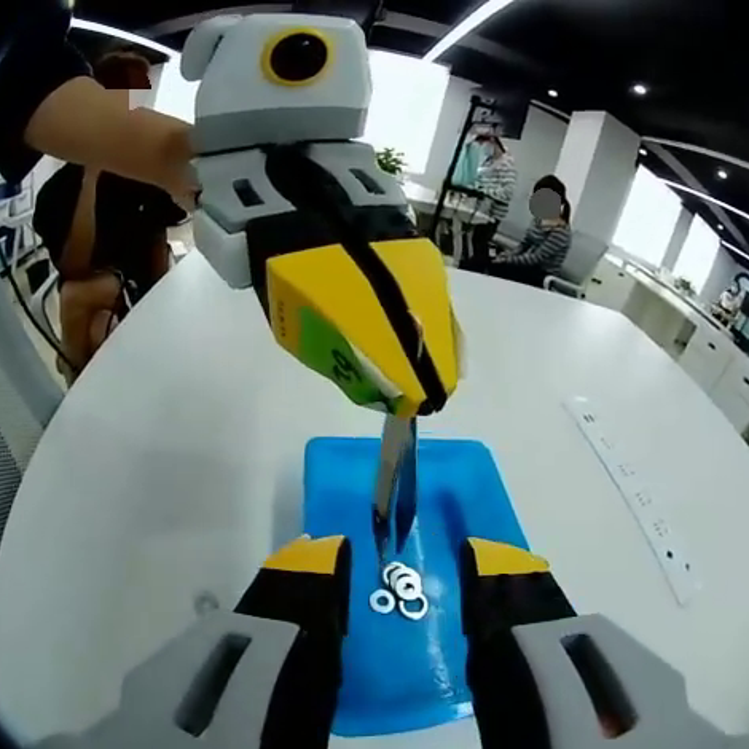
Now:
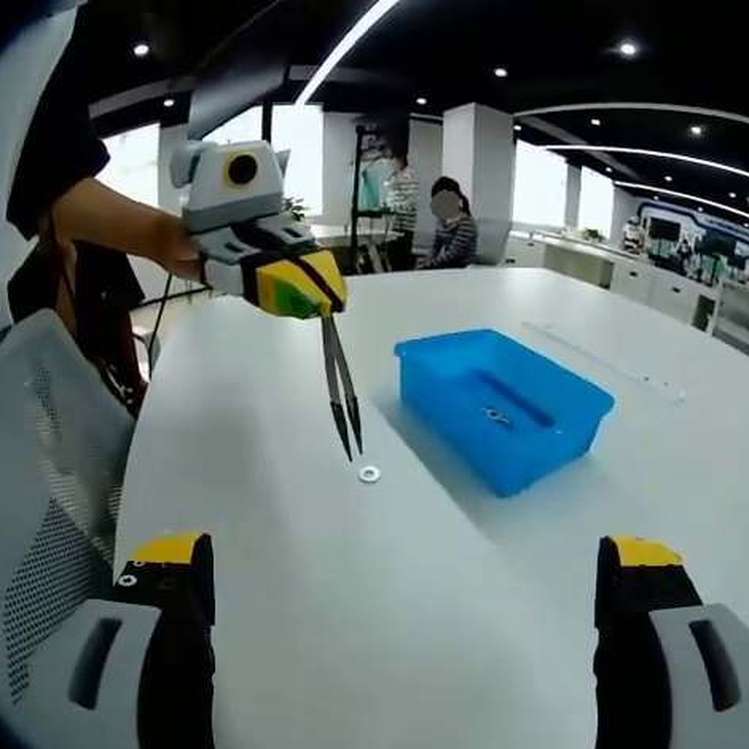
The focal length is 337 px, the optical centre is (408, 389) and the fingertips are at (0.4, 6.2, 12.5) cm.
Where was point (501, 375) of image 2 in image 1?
[470, 515]
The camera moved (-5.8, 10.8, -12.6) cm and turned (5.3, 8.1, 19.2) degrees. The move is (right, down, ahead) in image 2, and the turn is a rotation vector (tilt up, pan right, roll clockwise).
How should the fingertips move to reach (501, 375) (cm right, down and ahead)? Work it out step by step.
In image 1: (470, 515)
Lens distortion: small
Without the rotation = (470, 515) rotated by (-5.3, -8.1, -19.2) degrees = (467, 527)
Disparity in y = 527 - 375 = 152 px
Pixels from centre = 527 - 389 = 138 px
Depth = (focal length × move down - pixels from centre × move ahead) / disparity = (337 × 10.8 - 138 × (-12.6)) / 152 = (3639.6 - (-1738.8)) / 152 = 5378.4 / 152 = 35.4 cm
Right of the camera ≈ 10.0 cm
Down from the camera ≈ -1.5 cm
Offset = (right, down, depth) - fingertips = (10.0, -1.5, 35.4) - (0.4, 6.2, 12.5) = (9.6, -7.7, 22.9) cm
Between the fingers? no
